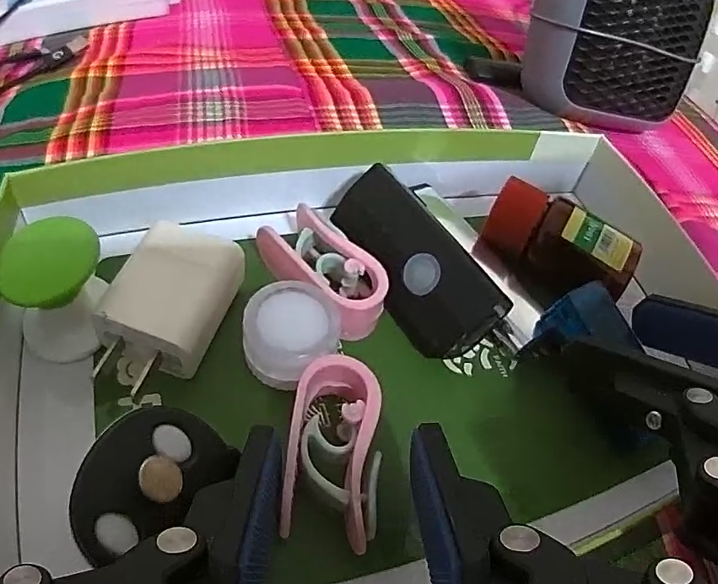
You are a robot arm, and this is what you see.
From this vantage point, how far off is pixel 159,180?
16.2 cm

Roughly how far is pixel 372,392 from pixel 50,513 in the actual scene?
9.2 cm

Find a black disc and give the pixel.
148,480

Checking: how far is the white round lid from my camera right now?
13.9 cm

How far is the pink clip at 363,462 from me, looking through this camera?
11.7 cm

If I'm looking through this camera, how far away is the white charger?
13.6 cm

